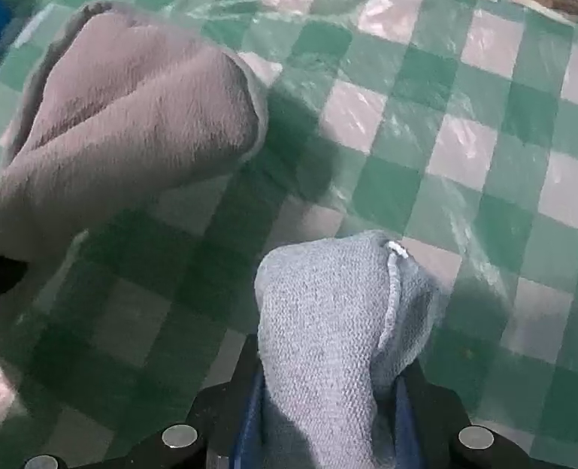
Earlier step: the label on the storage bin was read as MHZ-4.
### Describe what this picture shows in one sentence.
Two grey, sock-like pieces of fabric are seen above a green-and-white checked covering, one of them between the dark gripper jaws at the bottom.

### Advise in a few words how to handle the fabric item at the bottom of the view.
Grip gently and avoid snagging it.

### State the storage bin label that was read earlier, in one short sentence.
The storage bin label was MHZ-4.

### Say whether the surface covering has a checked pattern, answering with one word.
Yes

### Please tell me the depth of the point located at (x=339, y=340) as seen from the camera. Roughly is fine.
9 centimetres

